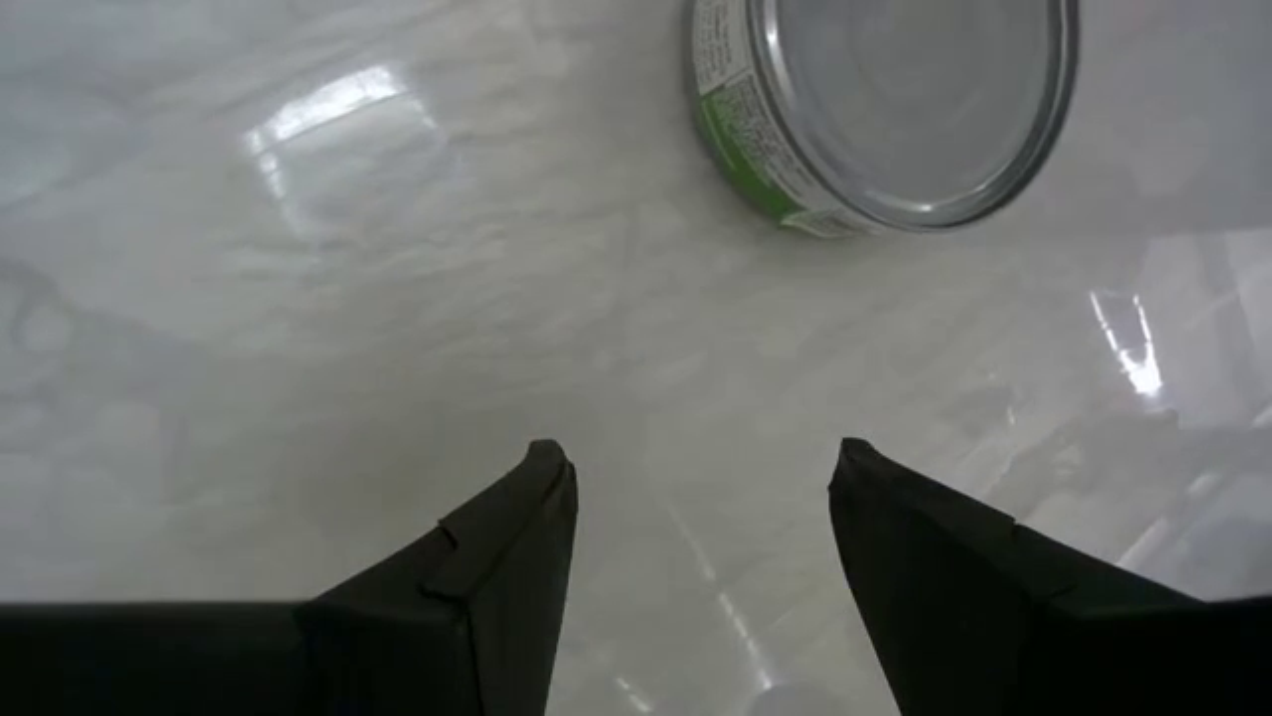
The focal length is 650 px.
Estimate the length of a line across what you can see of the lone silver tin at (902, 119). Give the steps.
Real size ≈ 8.7 cm
Opposite edges: (694, 119), (1064, 119)
Apparent size = 1064 − 694 = 370 px
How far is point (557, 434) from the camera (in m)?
0.151
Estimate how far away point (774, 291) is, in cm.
16.8
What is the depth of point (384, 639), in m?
0.045
